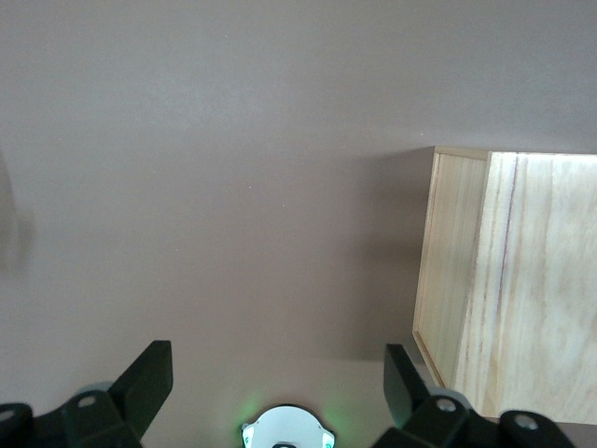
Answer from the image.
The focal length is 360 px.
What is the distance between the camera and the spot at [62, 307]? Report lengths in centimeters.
Approx. 71.6 centimeters.
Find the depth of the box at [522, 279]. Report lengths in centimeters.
Approx. 42.4 centimeters.
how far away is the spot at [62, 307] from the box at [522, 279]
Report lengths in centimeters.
Approx. 80.0 centimeters.
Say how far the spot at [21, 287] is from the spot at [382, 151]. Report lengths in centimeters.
Approx. 74.2 centimeters.
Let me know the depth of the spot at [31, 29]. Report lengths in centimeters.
Approx. 59.2 centimeters.
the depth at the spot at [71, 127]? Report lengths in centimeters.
Approx. 62.8 centimeters.
